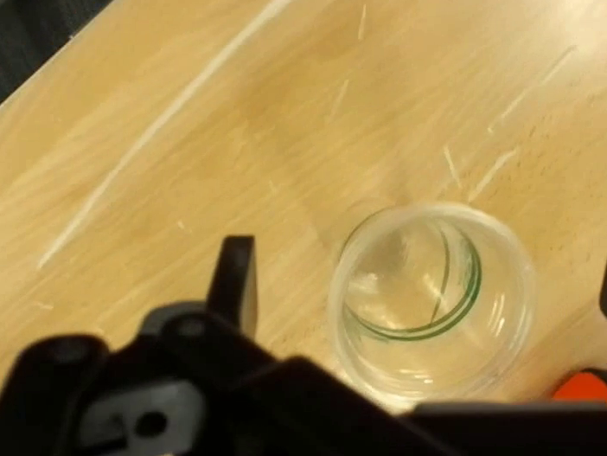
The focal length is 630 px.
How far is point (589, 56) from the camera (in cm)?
36.5
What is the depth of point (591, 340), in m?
0.402
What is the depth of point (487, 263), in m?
0.381
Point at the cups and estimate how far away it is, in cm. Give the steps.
Location: (420, 309)
Endpoints: (327, 321), (533, 285)
Size in pixels = sqrt((533 - 327)^2 + (321 - 285)^2) = 209 px
Actual size: about 12.8 cm
Depth = focal length * actual size / size in pixels = 630 * 12.8 / 209 = 38.6 cm
